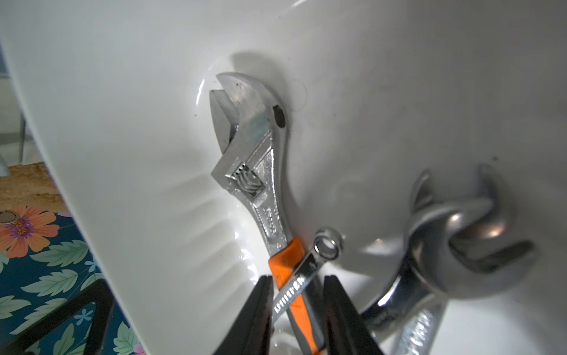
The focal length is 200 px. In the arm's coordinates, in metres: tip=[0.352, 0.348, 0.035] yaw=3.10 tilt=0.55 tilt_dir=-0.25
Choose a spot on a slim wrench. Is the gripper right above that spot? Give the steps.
Slim wrench: pixel (306, 271)
Where the gripper would land: (293, 280)
Offset right in the picture ~ 0.005 m
Offset up in the picture ~ 0.004 m
Picture right, in the arm's axes = (cos(yaw), sin(yaw)) = (cos(3.10), sin(3.10)) = (-0.999, 0.042)
Picture up, in the arm's axes = (-sin(yaw), cos(yaw)) = (-0.042, -0.999)
Move = offset right * picture right + offset up * picture up = 0.005 * (-0.999, 0.042) + 0.004 * (-0.042, -0.999) = (-0.005, -0.004) m
New position = tip + move = (0.352, 0.348) + (-0.005, -0.004) = (0.347, 0.344) m
Distance to move = sqrt((-0.005)**2 + (-0.004)**2) = 0.006 m
Lined up (within 0.02 m)? 0.006 < 0.02, so yes
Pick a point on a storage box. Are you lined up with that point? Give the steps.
Storage box: pixel (122, 122)
Where the gripper would land: (293, 280)
Offset right in the picture ~ -0.074 m
Offset up in the picture ~ 0.070 m
Picture right, in the arm's axes = (cos(yaw), sin(yaw)) = (cos(3.10), sin(3.10)) = (-0.999, 0.042)
Picture up, in the arm's axes = (-sin(yaw), cos(yaw)) = (-0.042, -0.999)
Move = offset right * picture right + offset up * picture up = -0.074 * (-0.999, 0.042) + 0.070 * (-0.042, -0.999) = (0.071, -0.073) m
New position = tip + move = (0.352, 0.348) + (0.071, -0.073) = (0.423, 0.275) m
Distance to move = sqrt(0.071**2 + (-0.073)**2) = 0.102 m
Lined up (within 0.02 m)? 0.102 >= 0.02, so no
